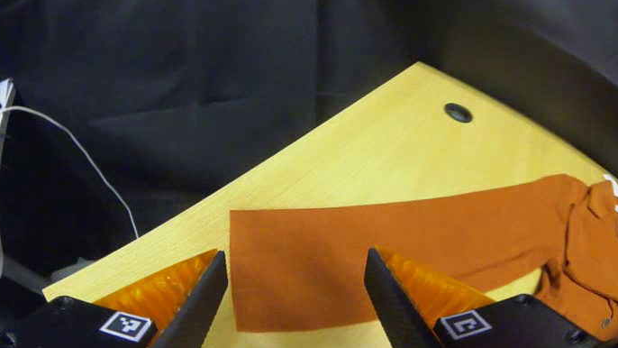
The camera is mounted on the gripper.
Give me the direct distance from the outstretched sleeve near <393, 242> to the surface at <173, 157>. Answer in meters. About 0.599 m, straight-line.
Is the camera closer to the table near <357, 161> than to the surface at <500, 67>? yes
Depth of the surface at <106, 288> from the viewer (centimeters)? Maybe 19.6 cm.
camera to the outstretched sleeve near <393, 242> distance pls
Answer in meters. About 0.269 m from the camera.
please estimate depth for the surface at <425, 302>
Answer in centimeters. It's roughly 9.7 cm from the lens.
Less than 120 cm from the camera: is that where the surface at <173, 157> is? yes
